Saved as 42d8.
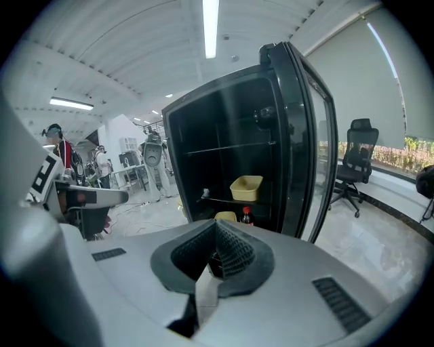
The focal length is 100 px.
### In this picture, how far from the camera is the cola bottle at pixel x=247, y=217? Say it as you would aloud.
thirty-six centimetres

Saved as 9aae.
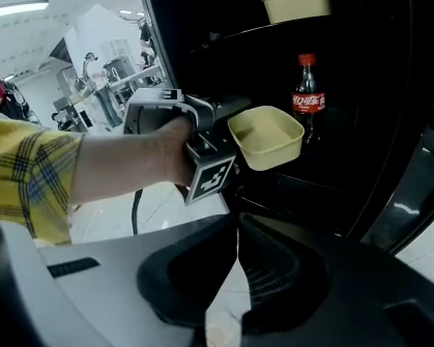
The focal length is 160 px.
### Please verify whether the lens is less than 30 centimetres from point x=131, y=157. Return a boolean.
true

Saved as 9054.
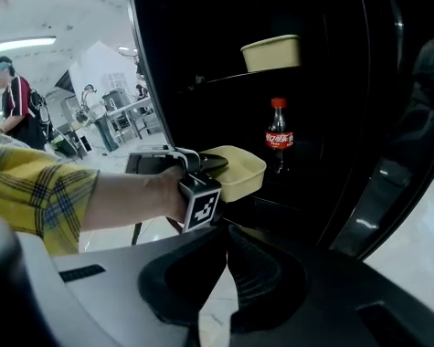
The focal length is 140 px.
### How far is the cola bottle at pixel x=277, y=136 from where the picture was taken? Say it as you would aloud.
twenty-three centimetres

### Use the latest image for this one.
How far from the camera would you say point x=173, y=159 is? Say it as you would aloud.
nineteen centimetres

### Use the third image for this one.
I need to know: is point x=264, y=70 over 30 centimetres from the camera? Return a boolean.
false

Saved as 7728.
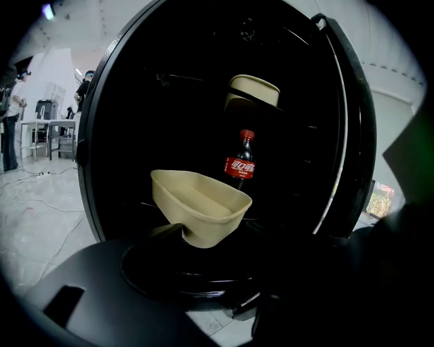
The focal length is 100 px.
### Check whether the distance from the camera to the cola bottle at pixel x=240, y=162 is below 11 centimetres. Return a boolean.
false

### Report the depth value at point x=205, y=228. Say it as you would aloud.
eight centimetres

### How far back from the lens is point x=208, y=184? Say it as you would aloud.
sixteen centimetres

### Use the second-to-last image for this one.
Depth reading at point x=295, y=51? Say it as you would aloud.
thirteen centimetres

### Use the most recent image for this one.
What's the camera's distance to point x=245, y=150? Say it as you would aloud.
eighteen centimetres

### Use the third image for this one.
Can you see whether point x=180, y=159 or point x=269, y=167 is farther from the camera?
point x=269, y=167

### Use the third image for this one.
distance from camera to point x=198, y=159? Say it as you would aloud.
twenty centimetres

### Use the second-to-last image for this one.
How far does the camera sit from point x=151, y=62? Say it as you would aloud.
twenty centimetres

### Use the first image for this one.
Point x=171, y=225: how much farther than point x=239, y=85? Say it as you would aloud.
one hundred centimetres

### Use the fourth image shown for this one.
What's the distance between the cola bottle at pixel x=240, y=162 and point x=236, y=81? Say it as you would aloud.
fourteen centimetres

